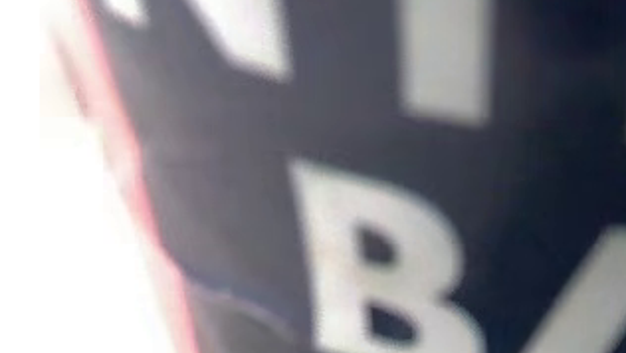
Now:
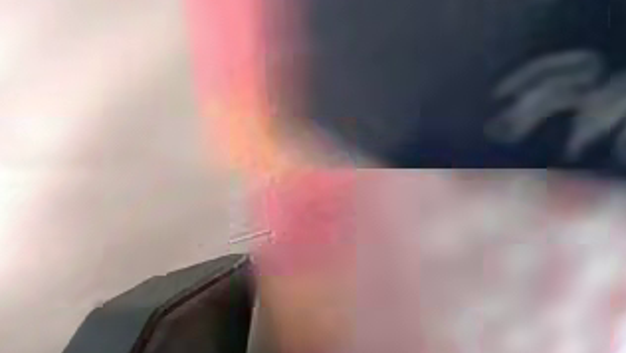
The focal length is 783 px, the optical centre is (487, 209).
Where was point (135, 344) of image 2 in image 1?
on the gripper
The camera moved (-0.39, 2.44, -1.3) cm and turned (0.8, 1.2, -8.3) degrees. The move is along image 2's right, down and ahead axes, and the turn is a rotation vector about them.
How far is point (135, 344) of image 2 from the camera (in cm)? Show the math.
Same point in image 1: it moves with the camera, so can't triangulate
Estimated depth: about 6.8 cm
